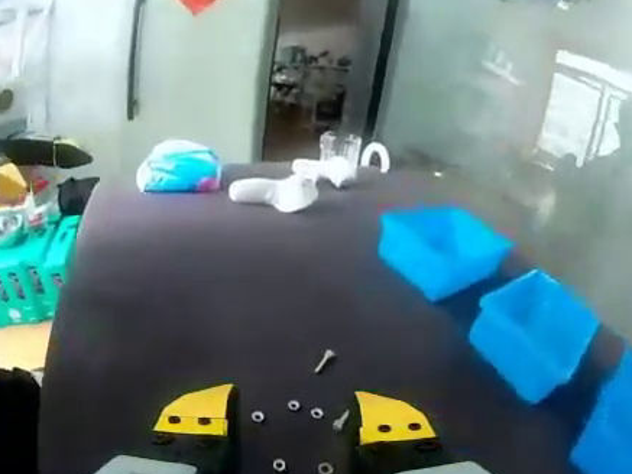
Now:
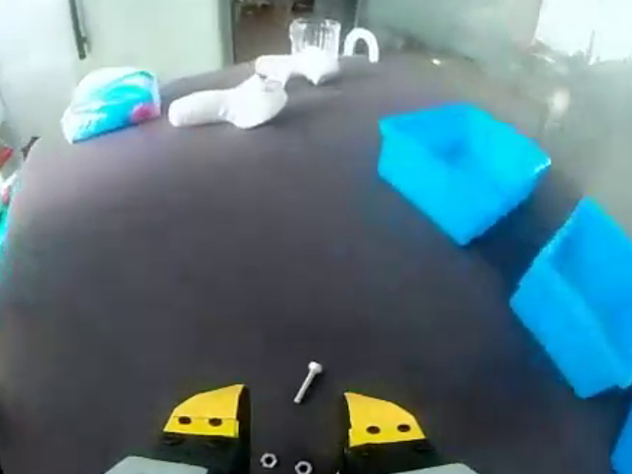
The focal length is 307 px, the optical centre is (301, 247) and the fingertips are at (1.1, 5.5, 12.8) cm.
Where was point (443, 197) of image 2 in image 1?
[424, 269]
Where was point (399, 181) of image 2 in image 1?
[393, 258]
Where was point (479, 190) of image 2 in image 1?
[452, 265]
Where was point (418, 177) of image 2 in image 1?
[407, 255]
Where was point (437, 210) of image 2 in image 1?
[418, 278]
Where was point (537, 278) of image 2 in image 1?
[485, 315]
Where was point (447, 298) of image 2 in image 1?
[420, 332]
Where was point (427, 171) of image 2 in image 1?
[414, 251]
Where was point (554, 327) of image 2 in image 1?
[503, 353]
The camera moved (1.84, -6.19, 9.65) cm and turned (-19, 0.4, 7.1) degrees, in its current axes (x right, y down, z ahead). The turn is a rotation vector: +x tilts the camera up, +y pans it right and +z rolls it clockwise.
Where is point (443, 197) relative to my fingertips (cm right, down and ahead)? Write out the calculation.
Same point in image 1: (424, 269)
Lens distortion: too large to triangulate
Depth ≈ 21.8 cm
Right of the camera ≈ 11.0 cm
Down from the camera ≈ -3.9 cm
Offset = (right, down, depth) - fingertips = (11.0, -3.9, 21.8) - (1.1, 5.5, 12.8) = (9.9, -9.4, 9.0) cm
Between the fingers? no
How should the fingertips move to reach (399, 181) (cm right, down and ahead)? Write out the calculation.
Same point in image 1: (393, 258)
Lens distortion: too large to triangulate
Depth ≈ 25.3 cm
Right of the camera ≈ 8.5 cm
Down from the camera ≈ -5.8 cm
Offset = (right, down, depth) - fingertips = (8.5, -5.8, 25.3) - (1.1, 5.5, 12.8) = (7.4, -11.3, 12.5) cm
Between the fingers? no
